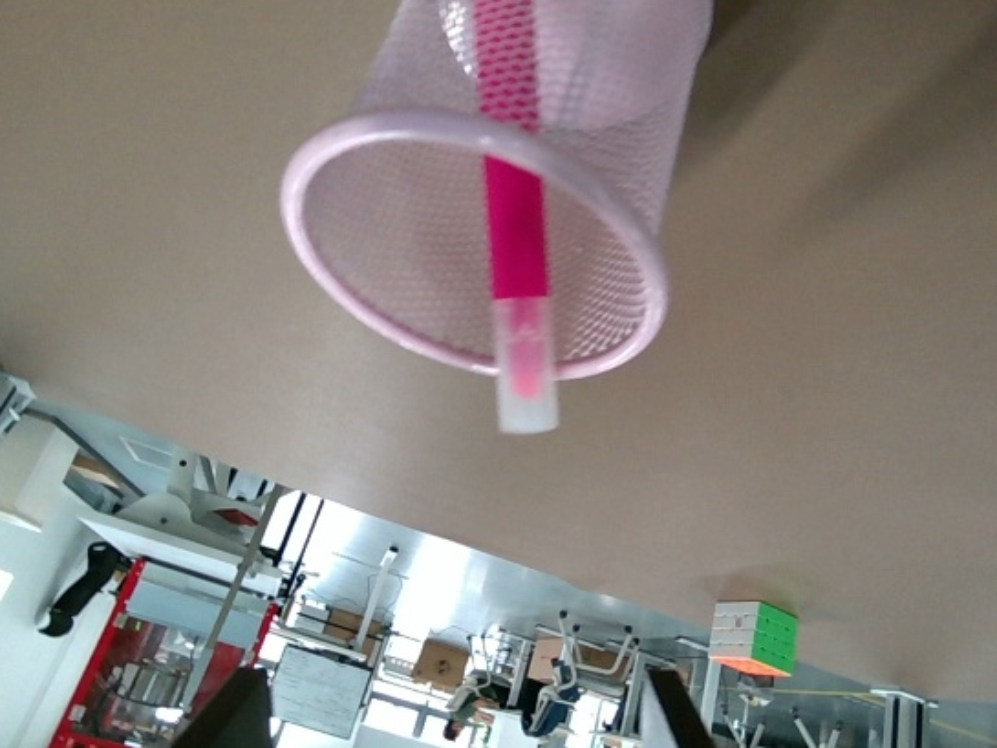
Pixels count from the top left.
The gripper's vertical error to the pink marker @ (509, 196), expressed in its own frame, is 0.113 m up.
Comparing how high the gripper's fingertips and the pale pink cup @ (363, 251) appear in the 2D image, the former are lower.
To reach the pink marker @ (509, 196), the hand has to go right.
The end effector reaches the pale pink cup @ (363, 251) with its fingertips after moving 0.024 m left, 0.103 m up and 0.018 m forward.
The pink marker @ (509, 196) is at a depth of 0.156 m.
